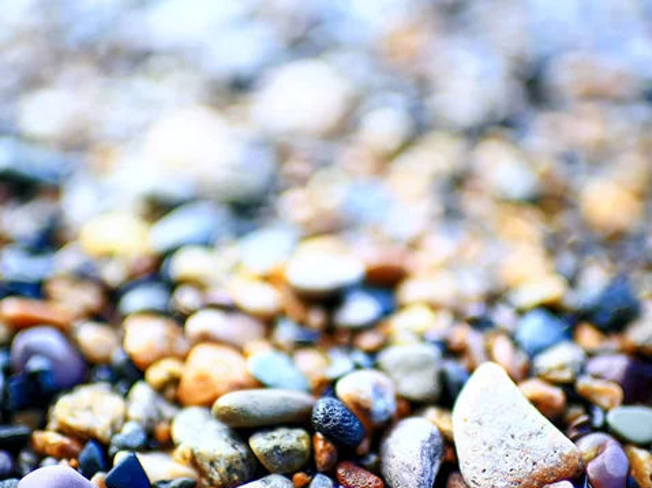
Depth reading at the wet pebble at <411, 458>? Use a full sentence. In this image, the depth of the wet pebble at <411, 458> is roughly 0.185 m.
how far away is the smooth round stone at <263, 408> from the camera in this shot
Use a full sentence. The camera sees the smooth round stone at <263, 408> at a depth of 0.190 m.
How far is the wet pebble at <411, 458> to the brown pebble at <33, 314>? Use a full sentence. The distance of the wet pebble at <411, 458> from the brown pebble at <33, 314> is about 0.110 m.
